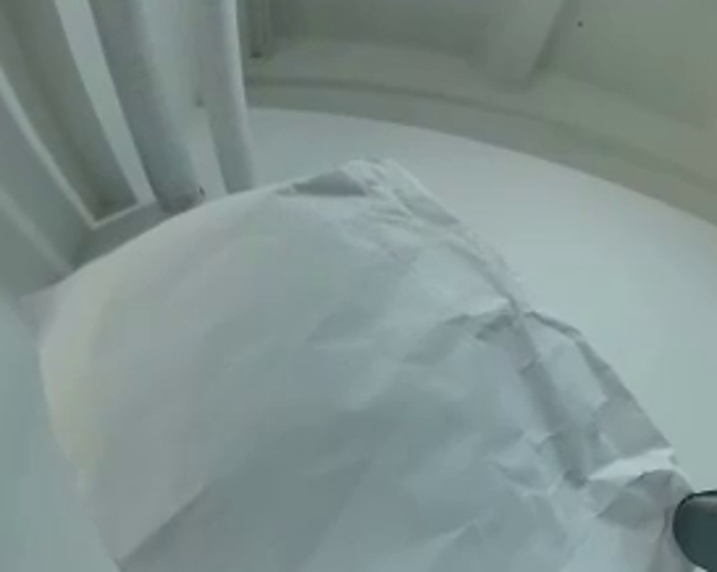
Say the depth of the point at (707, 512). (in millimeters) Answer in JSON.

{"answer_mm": 89}

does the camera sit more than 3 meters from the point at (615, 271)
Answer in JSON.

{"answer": false}

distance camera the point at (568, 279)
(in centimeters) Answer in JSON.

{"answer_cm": 123.4}

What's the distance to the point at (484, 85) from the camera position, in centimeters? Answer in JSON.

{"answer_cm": 212.0}

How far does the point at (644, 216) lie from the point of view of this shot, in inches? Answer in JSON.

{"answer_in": 57.9}

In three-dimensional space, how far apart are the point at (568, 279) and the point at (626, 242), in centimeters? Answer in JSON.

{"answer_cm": 38.9}

